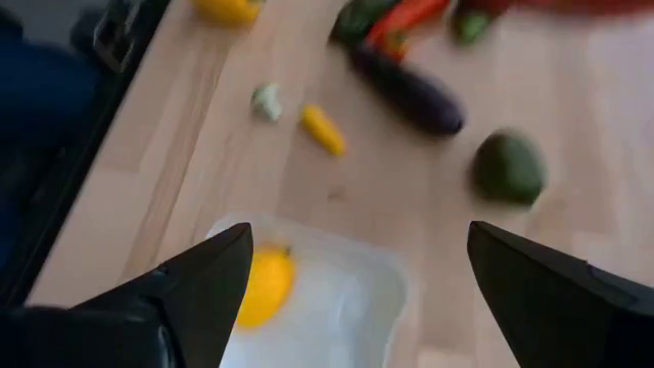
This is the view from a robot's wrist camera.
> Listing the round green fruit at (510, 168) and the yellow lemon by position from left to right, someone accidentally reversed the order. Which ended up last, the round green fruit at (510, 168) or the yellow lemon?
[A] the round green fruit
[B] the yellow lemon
[B] the yellow lemon
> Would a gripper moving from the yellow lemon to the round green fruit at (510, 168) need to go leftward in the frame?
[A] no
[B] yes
[A] no
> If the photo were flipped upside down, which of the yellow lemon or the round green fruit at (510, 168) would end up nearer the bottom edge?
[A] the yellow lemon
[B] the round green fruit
[B] the round green fruit
